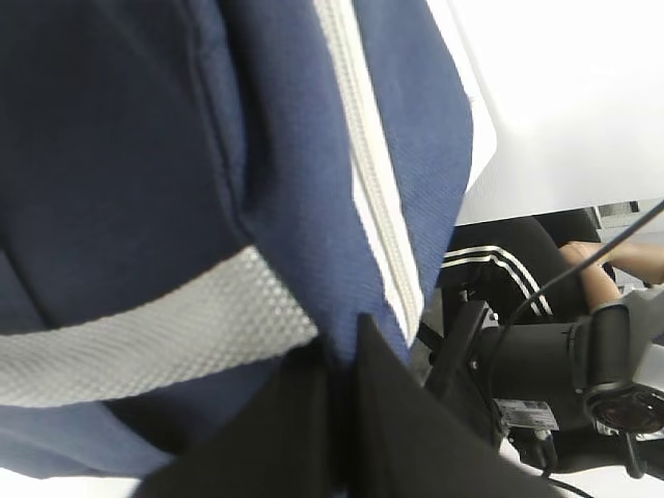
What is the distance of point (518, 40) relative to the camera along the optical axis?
65.4cm

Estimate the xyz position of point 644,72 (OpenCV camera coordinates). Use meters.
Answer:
(0.365, -0.187, 0.602)

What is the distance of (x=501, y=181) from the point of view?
0.765m

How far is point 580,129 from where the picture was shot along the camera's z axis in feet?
2.206

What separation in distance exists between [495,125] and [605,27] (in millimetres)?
175

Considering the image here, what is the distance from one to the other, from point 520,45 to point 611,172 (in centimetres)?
20.7

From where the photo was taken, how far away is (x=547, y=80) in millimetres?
661

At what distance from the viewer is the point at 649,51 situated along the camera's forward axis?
1.934 ft

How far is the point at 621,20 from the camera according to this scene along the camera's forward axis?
1.928ft

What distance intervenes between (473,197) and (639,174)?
0.224 metres

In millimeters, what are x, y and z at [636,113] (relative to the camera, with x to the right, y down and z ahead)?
(372, -145, 630)

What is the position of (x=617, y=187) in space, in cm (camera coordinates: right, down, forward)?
(38.1, -6.0, 68.7)

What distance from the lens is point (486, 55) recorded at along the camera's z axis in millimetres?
682

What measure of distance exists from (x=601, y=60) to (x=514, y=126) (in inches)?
5.16

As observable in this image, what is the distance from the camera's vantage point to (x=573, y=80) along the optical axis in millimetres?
646

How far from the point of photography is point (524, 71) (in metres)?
0.669

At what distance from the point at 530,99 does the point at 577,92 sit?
56mm
